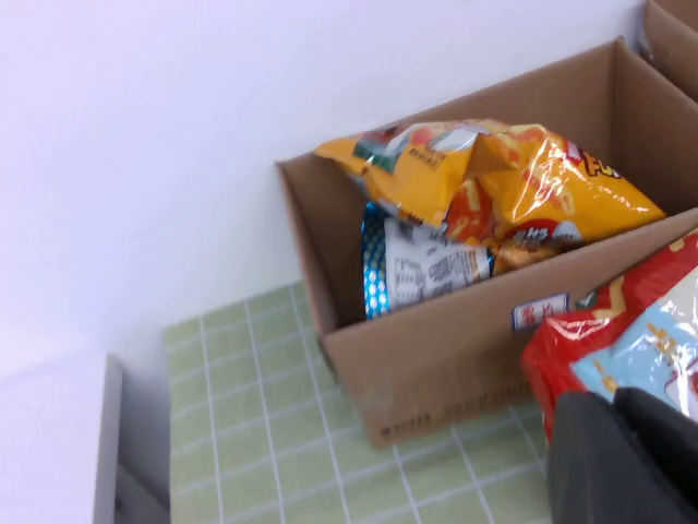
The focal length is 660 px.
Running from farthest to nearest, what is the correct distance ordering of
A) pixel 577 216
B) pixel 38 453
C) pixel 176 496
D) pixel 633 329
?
pixel 38 453, pixel 176 496, pixel 577 216, pixel 633 329

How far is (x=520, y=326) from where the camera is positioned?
43.8 cm

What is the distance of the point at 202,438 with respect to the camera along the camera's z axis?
1.881 feet

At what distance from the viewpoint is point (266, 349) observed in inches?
24.66

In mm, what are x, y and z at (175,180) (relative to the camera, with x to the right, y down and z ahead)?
(-144, -77, 559)

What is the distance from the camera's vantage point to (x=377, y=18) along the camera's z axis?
1.648 feet

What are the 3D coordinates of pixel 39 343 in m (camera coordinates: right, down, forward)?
(-0.300, 0.071, 0.653)

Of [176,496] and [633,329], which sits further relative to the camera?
[176,496]

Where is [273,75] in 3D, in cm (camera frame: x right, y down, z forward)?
(-5.6, -15.2, 51.3)

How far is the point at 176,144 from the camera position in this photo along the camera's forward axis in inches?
21.06

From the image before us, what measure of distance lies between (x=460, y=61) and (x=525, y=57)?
0.058 meters

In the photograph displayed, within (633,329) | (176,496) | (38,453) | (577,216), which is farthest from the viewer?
(38,453)

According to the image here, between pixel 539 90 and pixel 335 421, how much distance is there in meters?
0.331

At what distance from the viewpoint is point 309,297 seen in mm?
440

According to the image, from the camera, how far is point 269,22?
485 mm

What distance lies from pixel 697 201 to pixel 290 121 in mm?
331

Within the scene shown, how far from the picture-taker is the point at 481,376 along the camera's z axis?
471 mm

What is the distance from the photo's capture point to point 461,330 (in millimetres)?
428

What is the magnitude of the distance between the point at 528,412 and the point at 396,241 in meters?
0.172

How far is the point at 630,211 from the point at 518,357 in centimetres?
13.5

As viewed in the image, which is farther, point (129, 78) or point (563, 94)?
point (563, 94)

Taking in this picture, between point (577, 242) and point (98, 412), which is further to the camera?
point (98, 412)

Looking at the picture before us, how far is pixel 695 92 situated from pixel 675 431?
1.680 ft
